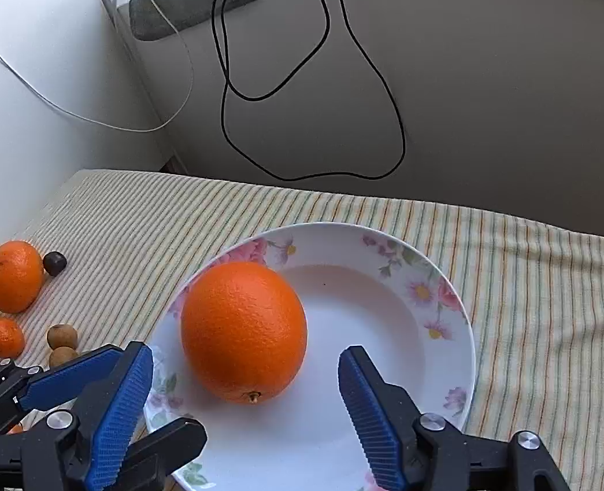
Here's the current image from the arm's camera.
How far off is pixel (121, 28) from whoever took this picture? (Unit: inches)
17.7 in

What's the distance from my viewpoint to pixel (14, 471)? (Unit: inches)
1.8 in

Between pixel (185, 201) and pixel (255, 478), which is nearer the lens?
pixel (255, 478)

